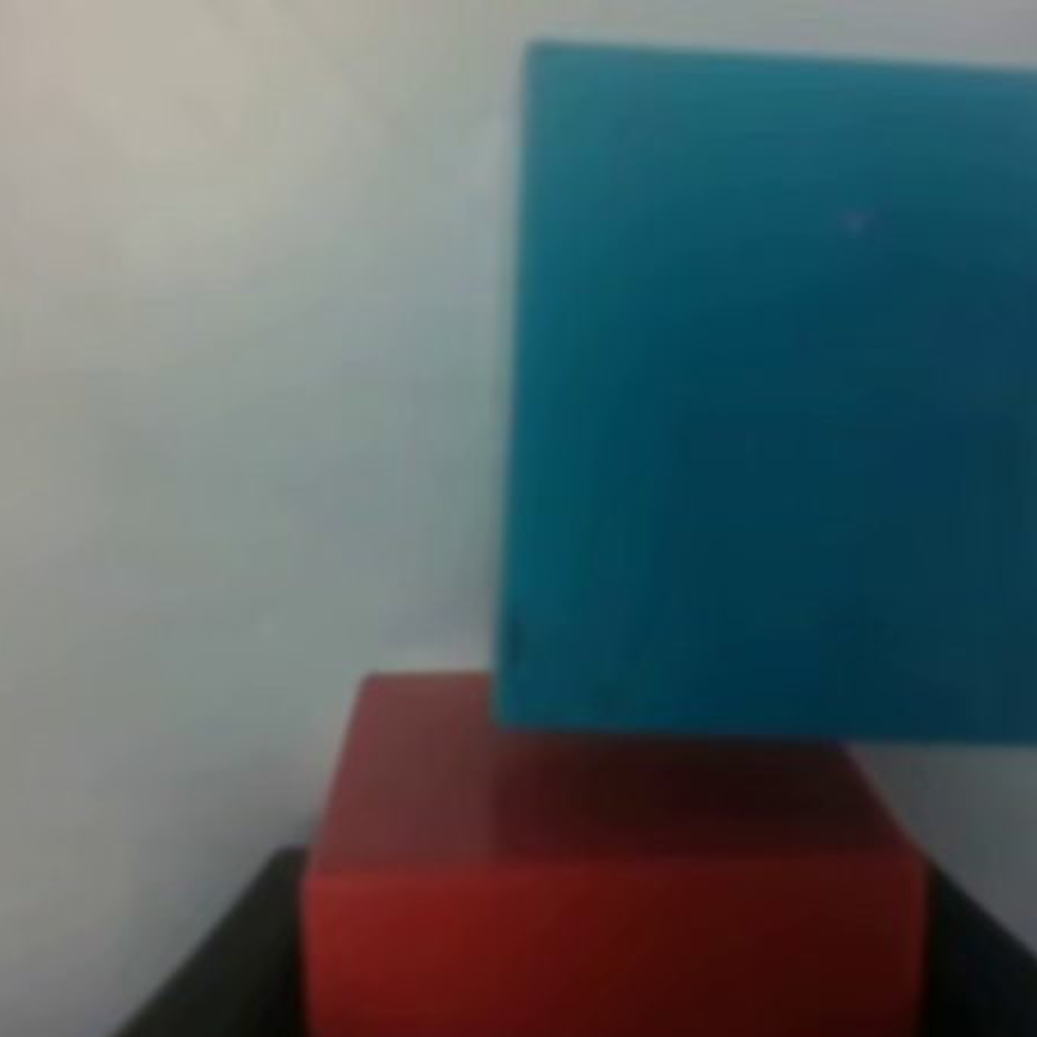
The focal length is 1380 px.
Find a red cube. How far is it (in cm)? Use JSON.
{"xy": [609, 916], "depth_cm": 9.8}
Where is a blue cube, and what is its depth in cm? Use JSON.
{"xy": [847, 393], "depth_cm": 8.3}
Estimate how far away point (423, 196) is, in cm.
11.7
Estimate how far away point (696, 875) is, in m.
0.098
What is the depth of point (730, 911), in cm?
9.8
